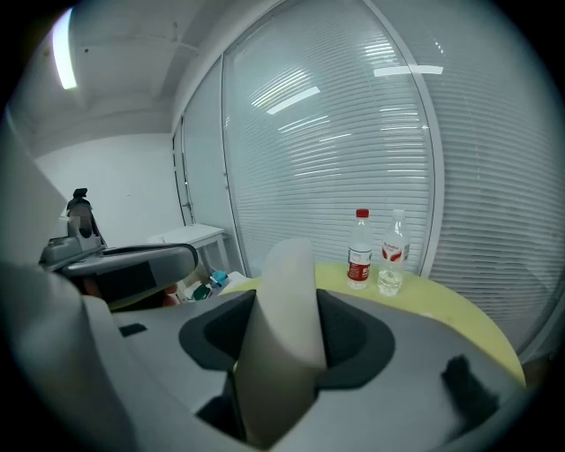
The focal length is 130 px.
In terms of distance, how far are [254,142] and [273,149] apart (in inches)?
6.18

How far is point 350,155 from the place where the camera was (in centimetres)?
42.2

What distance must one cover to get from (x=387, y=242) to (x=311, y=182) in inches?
14.92

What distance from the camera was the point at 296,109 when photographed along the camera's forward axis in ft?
1.597

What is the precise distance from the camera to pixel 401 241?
251 millimetres

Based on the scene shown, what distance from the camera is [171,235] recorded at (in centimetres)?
107.5

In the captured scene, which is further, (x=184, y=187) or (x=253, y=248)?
(x=184, y=187)

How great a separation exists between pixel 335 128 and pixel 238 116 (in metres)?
0.661

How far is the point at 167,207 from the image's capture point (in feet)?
6.937

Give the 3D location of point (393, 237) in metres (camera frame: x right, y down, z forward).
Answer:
(0.264, 0.028, 0.267)

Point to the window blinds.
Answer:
(353,116)

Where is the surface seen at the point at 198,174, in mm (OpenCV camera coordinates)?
(-929, -554, 1250)

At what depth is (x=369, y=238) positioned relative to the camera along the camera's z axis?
307 millimetres

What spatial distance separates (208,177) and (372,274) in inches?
53.75

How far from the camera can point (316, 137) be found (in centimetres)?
47.7

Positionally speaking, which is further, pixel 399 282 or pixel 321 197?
pixel 321 197

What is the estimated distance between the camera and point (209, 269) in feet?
5.977

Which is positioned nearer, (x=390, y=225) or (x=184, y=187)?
(x=390, y=225)
